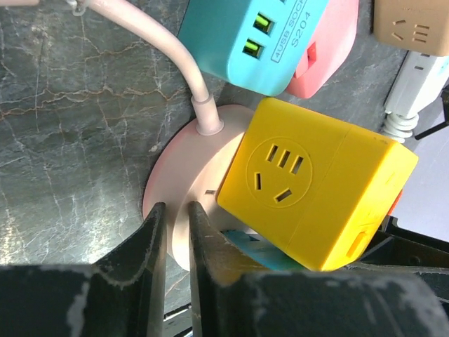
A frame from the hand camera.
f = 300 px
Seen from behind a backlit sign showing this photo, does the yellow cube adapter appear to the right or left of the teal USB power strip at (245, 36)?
left
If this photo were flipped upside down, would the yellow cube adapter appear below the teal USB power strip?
no
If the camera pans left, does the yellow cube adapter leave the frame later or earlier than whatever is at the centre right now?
earlier
